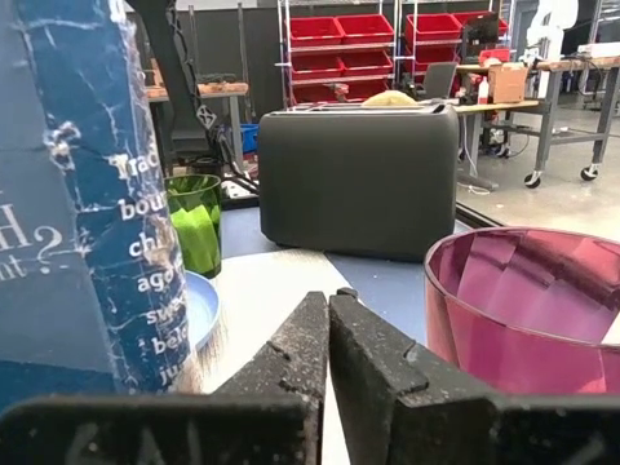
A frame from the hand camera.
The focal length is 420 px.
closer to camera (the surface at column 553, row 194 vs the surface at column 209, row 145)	The surface at column 209, row 145
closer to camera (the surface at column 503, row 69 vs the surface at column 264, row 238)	The surface at column 264, row 238
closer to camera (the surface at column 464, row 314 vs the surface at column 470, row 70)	The surface at column 464, row 314
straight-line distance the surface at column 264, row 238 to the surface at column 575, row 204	9 feet
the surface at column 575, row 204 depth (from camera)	9 feet
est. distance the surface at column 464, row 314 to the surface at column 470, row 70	11 feet
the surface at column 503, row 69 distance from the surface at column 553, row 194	3 feet
